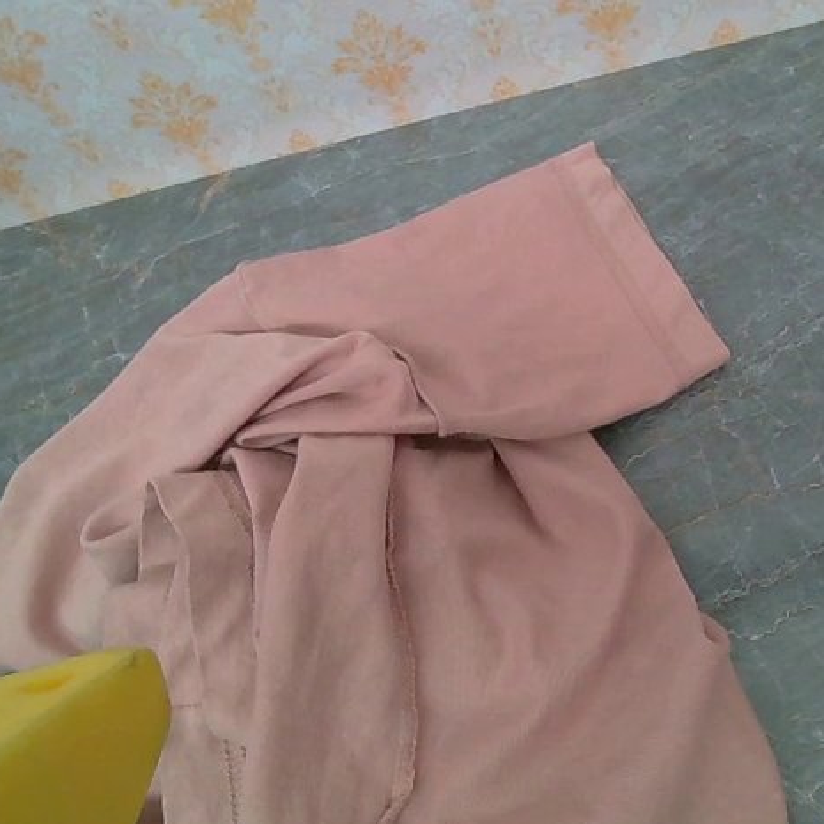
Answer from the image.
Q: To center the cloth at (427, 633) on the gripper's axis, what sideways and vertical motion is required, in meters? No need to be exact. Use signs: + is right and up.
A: [-0.03, -0.08]
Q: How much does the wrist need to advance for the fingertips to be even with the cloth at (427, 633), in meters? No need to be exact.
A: 0.10
